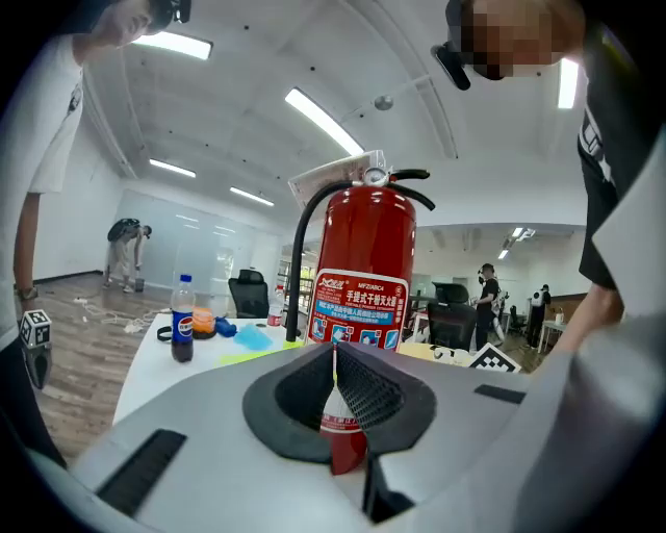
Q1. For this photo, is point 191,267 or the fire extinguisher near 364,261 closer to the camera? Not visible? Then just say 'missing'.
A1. The fire extinguisher near 364,261

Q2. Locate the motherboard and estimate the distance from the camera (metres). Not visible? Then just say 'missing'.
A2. missing

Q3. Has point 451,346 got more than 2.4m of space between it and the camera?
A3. No

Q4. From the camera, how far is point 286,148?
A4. 3.06m

